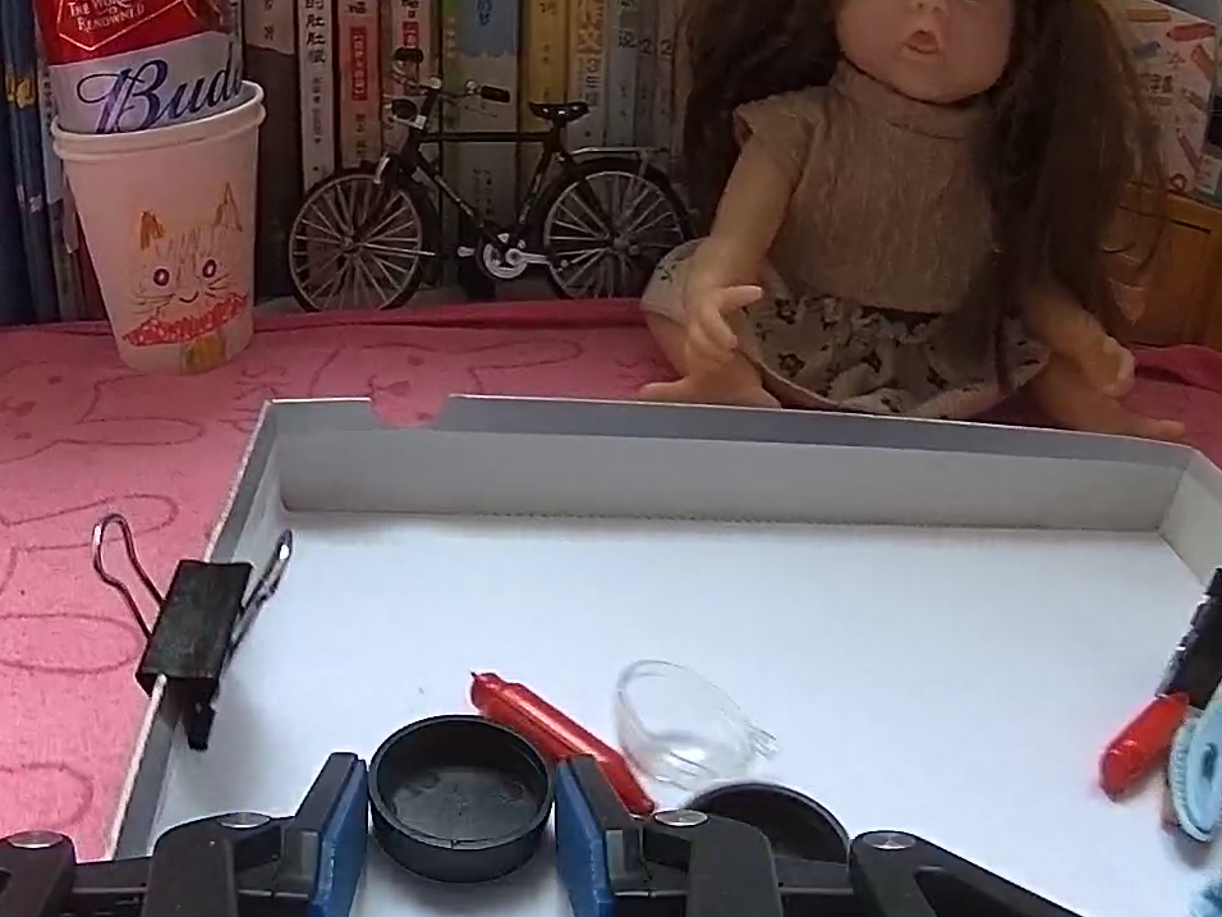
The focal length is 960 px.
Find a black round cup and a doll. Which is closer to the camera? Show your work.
Black round cup: at (463, 798), depth ≈ 16.7 cm
Doll: at (885, 178), depth ≈ 29.8 cm
Compare the depths: 16.7 < 29.8
Answer: black round cup
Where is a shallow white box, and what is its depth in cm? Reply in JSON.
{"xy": [731, 466], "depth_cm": 25.3}
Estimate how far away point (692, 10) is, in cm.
30.4
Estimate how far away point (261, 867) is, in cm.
10.7
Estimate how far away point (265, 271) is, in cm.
39.1
